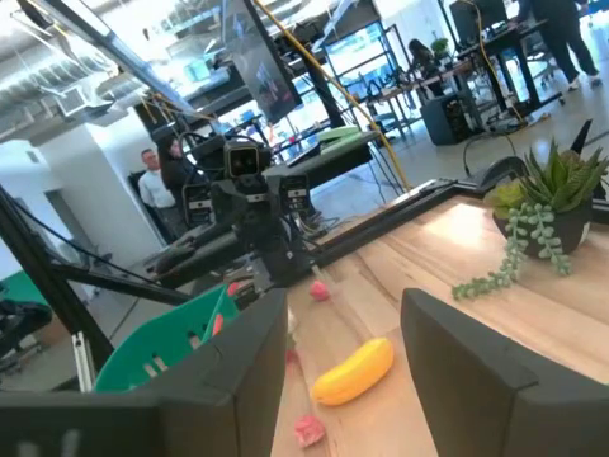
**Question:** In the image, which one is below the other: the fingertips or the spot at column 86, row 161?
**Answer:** In the image, the fingertips are below the spot at column 86, row 161.

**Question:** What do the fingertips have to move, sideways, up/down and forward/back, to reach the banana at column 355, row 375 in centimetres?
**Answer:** I'd say 3 centimetres right, 21 centimetres down and 22 centimetres forward.

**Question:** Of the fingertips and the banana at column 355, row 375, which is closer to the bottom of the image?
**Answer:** The banana at column 355, row 375 is nearer the bottom of the image than the fingertips.

